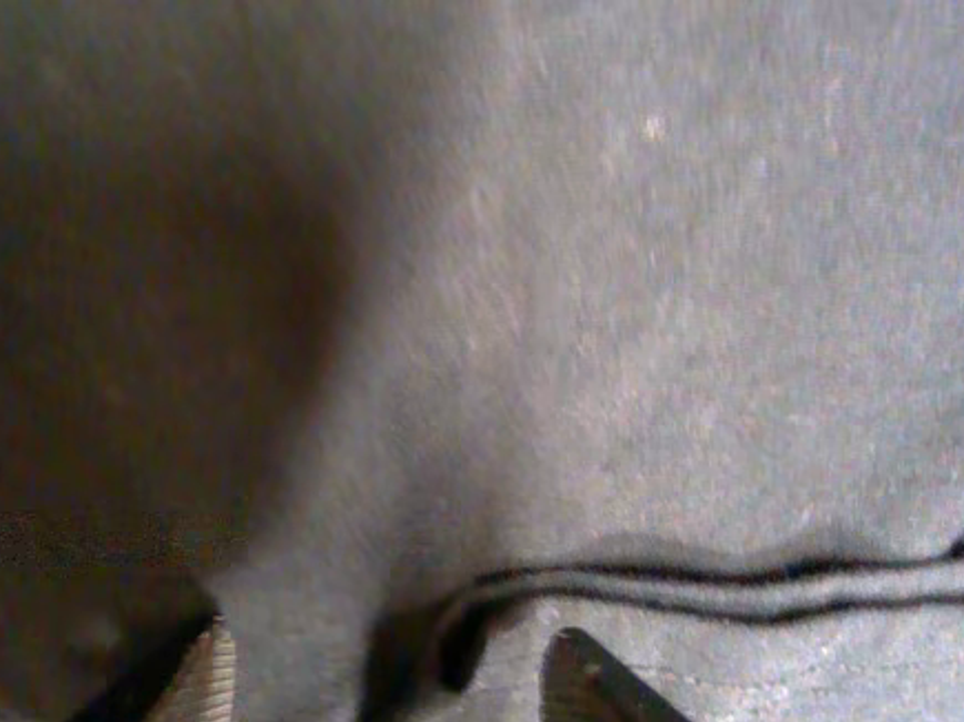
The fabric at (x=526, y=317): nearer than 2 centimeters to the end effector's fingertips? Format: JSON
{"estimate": false}
